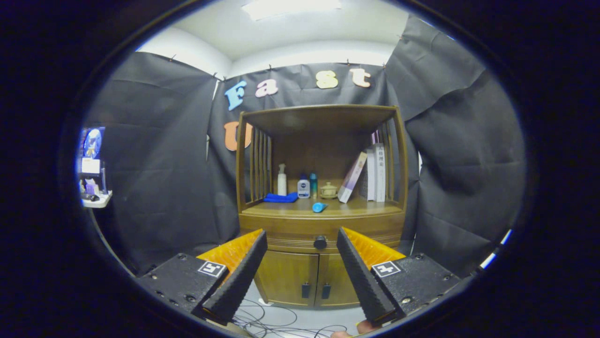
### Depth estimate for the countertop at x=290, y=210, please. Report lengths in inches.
20.1 in.

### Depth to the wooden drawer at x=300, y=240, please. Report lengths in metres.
0.420 m.

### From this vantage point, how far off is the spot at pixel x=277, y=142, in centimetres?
81.3 cm.

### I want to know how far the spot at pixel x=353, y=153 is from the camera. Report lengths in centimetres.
76.3 cm.

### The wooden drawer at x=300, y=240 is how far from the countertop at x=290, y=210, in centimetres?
13.2 cm.

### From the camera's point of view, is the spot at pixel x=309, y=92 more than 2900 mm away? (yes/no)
No.

